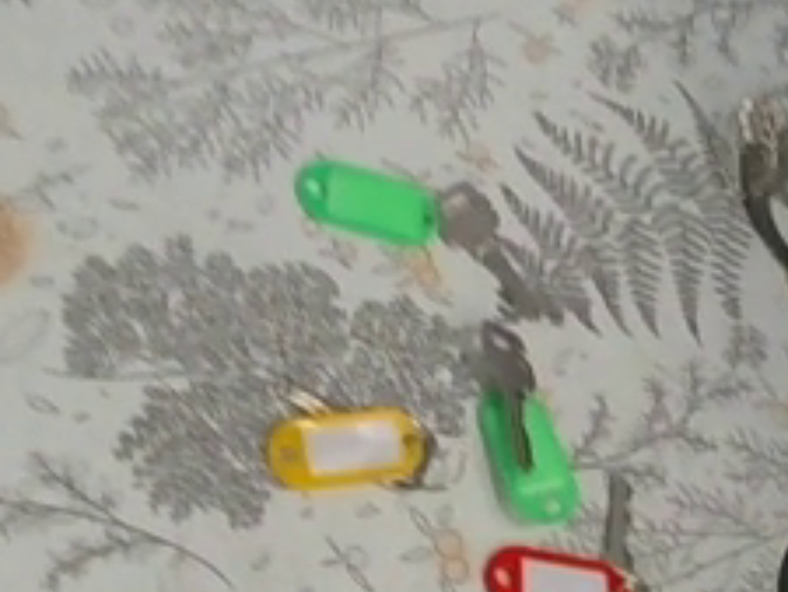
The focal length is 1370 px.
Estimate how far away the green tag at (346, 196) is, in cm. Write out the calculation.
Real size ≈ 4.9 cm
Edges: (295, 181), (439, 224)
Size in the image = √((439 - 295)² + (224 - 181)²) = 150 px
Distance from the camera = focal length · real size / size in the image = 1370 · 4.9 / 150 = 44.8 cm
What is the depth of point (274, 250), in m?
0.42
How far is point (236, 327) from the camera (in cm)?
40.8
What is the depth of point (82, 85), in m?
0.41
